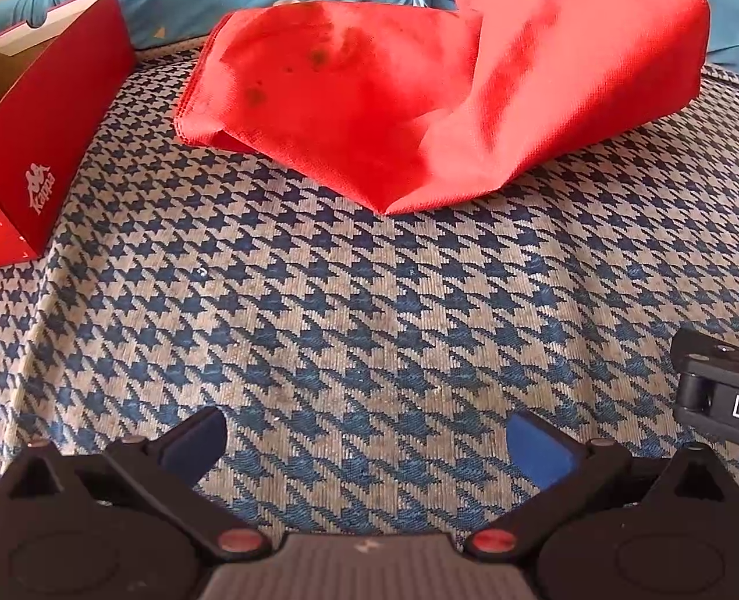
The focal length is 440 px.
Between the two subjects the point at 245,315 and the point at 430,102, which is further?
the point at 430,102

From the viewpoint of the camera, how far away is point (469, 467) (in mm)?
179

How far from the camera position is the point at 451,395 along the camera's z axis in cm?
19.7

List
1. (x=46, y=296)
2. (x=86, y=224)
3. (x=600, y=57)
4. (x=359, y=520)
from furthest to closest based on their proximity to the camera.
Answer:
(x=86, y=224) > (x=46, y=296) > (x=600, y=57) > (x=359, y=520)

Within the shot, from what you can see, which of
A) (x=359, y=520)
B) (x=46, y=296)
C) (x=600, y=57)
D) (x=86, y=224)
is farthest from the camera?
(x=86, y=224)

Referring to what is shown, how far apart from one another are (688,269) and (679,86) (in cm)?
14.2

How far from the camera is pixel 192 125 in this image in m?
0.219

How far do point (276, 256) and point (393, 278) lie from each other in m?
0.071

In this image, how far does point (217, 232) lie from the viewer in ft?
0.885

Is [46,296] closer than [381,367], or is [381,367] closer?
[381,367]

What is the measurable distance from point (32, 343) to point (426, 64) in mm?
342

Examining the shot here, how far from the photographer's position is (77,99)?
0.309m

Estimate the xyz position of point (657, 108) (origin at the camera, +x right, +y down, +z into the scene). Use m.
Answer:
(0.221, -0.149, 0.255)

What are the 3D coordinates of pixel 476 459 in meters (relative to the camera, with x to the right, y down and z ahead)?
(0.048, 0.071, 0.180)

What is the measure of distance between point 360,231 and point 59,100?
298mm

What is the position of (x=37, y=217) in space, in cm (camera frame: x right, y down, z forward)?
(-25.9, -6.7, 26.2)

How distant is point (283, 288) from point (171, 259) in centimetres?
8.4

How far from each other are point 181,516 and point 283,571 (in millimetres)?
24

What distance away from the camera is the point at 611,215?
0.865 feet

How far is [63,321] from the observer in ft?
0.748

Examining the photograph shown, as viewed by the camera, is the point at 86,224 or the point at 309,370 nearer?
the point at 309,370

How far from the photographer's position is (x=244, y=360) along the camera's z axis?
21.1 centimetres

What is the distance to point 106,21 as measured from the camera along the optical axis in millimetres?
339
